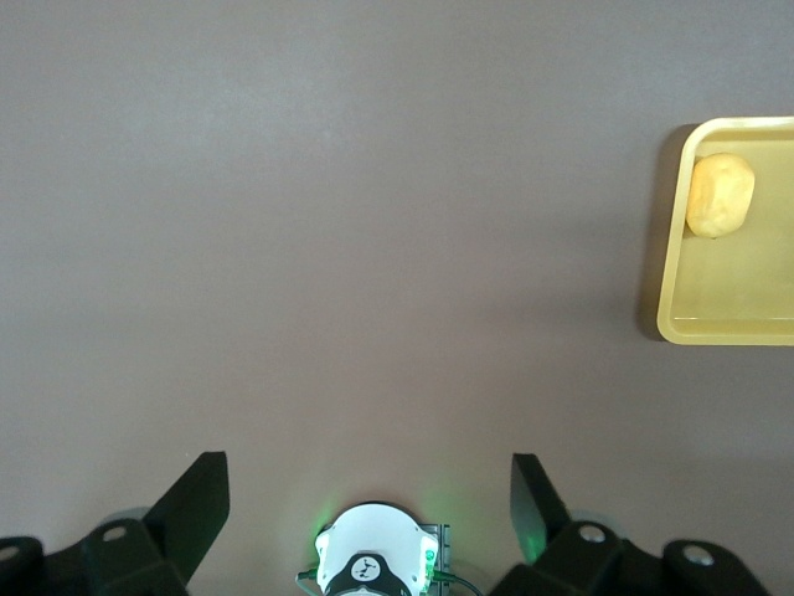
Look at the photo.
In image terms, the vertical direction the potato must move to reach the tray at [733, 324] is down.
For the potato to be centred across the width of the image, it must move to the left.
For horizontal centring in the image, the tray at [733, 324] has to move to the left.
